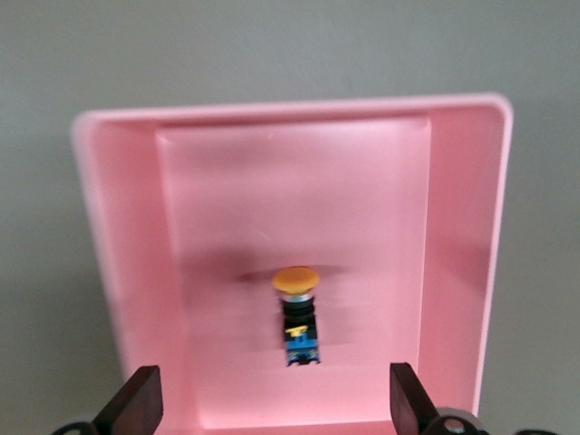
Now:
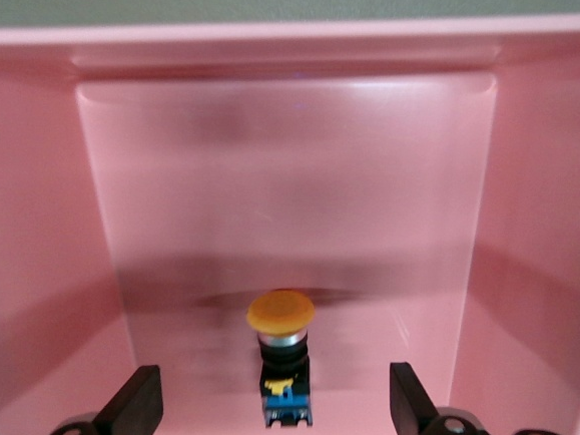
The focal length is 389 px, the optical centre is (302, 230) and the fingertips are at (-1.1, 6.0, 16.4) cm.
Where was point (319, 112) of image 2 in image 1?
[317, 146]
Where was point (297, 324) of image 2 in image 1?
[307, 285]
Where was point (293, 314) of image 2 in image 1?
[304, 279]
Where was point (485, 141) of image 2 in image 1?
[427, 161]
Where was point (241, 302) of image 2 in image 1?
[268, 277]
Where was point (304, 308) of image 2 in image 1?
[311, 275]
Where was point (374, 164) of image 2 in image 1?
[355, 179]
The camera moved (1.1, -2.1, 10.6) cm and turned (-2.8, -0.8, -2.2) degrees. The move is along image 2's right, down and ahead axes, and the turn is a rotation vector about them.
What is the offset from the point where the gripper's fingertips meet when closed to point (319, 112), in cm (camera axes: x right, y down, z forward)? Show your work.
Same point in image 1: (317, 146)
Lens distortion: small, but the point shifts too little to triangulate reliably
Estimated depth ~ 20.5 cm
Right of the camera = (x - centre x) * depth / focal length = (319 - 302) * 20.5 / 389 = 0.9 cm
Down from the camera = (y - centre y) * depth / focal length = (112 - 230) * 20.5 / 389 = -6.2 cm
From the fingertips = (right, down, depth) - fingertips = (0.9, -6.2, 20.5) - (-1.1, 6.0, 16.4) = (2.0, -12.2, 4.1) cm
Would closing now pinch that exact spot? no
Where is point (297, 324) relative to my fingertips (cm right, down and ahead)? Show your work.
Same point in image 1: (307, 285)
Lens distortion: small
With the camera's turn undone = (307, 285) rotated by (2.8, 0.8, 2.2) degrees = (311, 266)
Shift in y = 266 - 324 = -58 px
Pixels from centre = 266 - 230 = 36 px
Depth = (focal length * move down - pixels from centre * move ahead) / shift = (389 * (-2.1) - 36 * 10.6) / (-58) = (-816.9 - 381.6) / (-58) = -1198.5 / (-58) = 20.7 cm
Right of the camera = (x - centre x) * depth / focal length = (297 - 302) * 20.7 / 389 = -0.3 cm
Down from the camera = (y - centre y) * depth / focal length = (324 - 230) * 20.7 / 389 = 5.0 cm
From the fingertips = (right, down, depth) - fingertips = (-0.3, 5.0, 20.7) - (-1.1, 6.0, 16.4) = (0.8, -1.0, 4.3) cm
Would closing now pinch that exact spot? no
